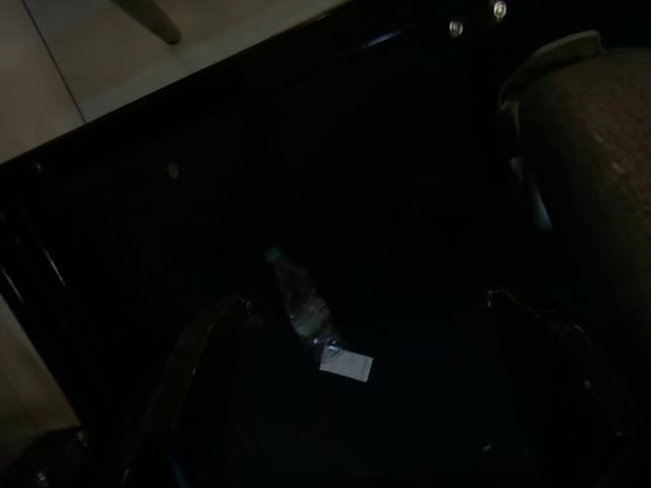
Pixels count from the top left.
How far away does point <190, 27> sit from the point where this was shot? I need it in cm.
Maybe 61.4 cm.
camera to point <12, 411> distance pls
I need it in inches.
That's 33.6 in.
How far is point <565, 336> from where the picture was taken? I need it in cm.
About 8.1 cm.
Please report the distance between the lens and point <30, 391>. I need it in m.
0.829 m.
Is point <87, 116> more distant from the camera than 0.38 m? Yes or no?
yes
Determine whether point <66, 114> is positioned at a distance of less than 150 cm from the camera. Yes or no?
yes
